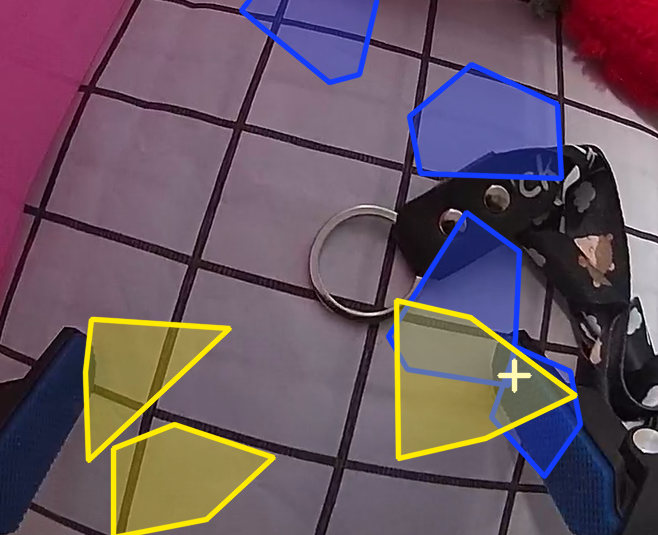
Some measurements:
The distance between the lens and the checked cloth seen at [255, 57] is 13.5 cm.
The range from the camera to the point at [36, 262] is 11.6 cm.
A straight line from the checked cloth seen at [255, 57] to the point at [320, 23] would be 2.4 cm long.
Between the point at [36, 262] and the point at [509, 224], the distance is 12.4 cm.
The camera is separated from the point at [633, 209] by 13.7 cm.
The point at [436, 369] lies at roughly 12.2 cm from the camera.
